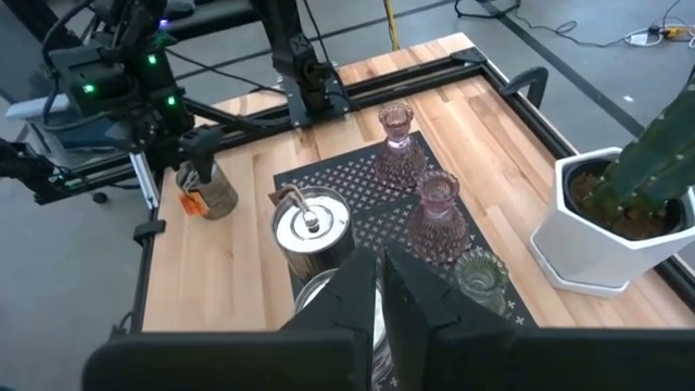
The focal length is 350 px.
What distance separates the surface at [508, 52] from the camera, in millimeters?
About 2208 mm
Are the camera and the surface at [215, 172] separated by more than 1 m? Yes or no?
No
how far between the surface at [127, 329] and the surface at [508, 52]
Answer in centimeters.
About 242.8 cm
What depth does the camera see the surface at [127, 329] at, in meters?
About 0.573 m
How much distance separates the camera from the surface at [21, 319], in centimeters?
About 162.4 cm
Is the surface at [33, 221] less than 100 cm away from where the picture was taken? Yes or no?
No
